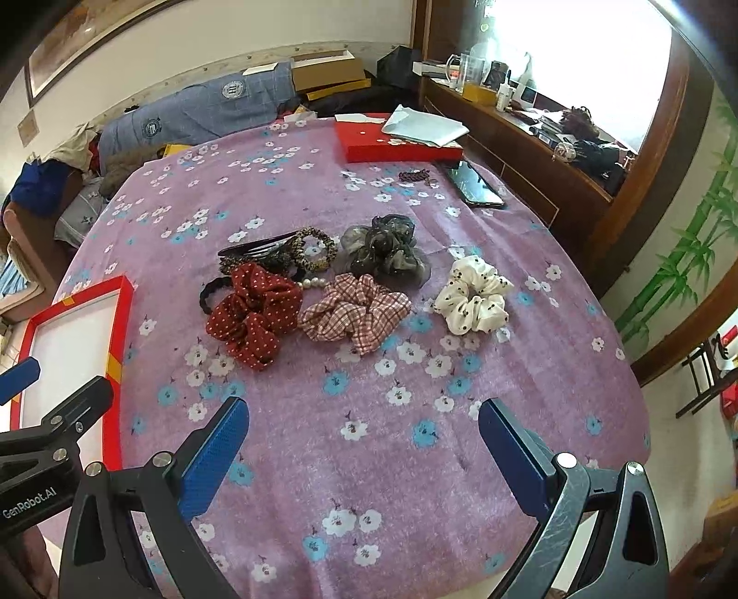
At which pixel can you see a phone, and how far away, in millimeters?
(475, 184), 435 millimeters

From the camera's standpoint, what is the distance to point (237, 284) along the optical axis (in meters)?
0.245

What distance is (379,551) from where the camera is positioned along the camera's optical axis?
0.162 m

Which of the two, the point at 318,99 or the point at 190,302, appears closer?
the point at 190,302

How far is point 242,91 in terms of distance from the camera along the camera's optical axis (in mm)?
1086

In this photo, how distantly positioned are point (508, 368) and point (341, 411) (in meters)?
0.168

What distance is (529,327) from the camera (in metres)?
0.283

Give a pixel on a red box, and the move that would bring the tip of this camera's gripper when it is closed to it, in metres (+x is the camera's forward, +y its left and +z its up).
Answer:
(397, 145), offset (0.324, -0.060, 0.355)

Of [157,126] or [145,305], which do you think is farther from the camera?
[157,126]

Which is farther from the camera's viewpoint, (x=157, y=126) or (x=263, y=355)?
(x=157, y=126)

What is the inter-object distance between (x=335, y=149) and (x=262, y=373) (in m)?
0.471

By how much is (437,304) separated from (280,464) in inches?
8.12

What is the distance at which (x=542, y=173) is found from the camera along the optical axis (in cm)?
48.3

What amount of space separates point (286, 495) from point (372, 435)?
3.45 inches

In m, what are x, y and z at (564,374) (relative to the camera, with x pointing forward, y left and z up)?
(0.250, -0.219, -0.062)

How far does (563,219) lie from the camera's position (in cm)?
47.9

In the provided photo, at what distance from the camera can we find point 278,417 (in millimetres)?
224

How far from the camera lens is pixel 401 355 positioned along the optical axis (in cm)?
26.3

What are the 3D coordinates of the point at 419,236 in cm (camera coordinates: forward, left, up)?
(35.5, -7.1, 10.7)
